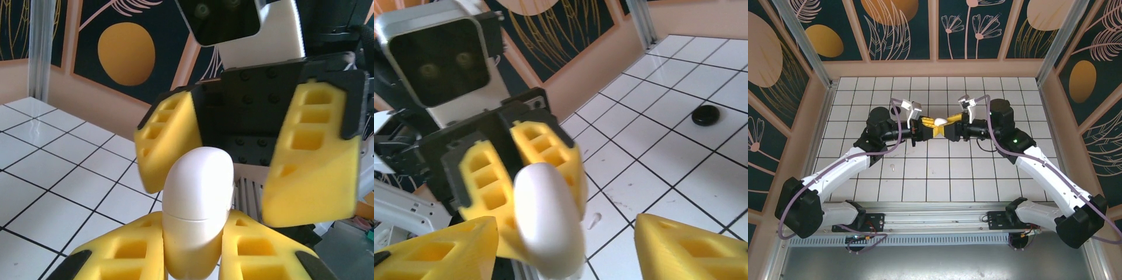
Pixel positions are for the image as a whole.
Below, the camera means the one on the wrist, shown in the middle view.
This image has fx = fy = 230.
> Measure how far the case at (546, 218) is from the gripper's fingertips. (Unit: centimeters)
1.4 cm away.
